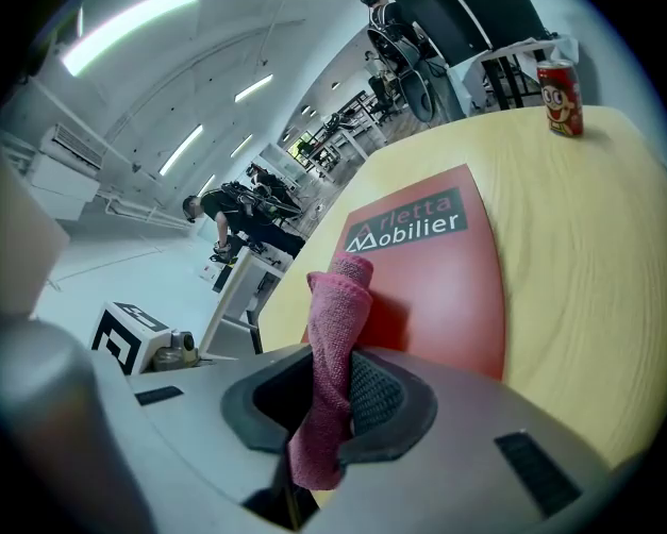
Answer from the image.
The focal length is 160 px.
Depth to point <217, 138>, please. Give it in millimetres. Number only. 3894
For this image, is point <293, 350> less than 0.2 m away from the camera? yes
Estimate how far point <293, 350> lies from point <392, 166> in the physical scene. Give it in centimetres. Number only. 37.9
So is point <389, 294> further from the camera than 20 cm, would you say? no
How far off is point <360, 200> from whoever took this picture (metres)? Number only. 0.328
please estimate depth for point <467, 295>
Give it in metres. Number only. 0.080
